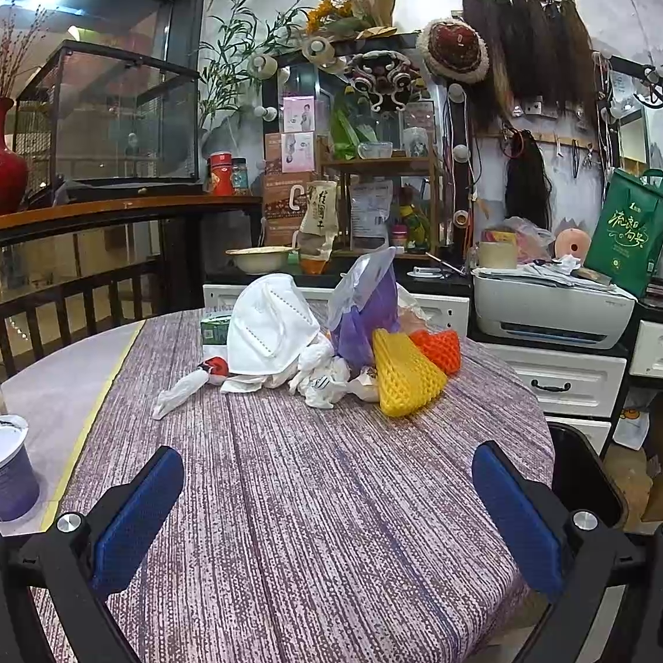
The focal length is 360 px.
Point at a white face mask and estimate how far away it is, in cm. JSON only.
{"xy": [273, 325], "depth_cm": 39.1}
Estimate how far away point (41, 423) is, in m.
0.312
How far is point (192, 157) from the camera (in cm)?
111.0
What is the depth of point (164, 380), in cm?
43.2
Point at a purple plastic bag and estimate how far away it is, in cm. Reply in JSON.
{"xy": [351, 338], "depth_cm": 32.5}
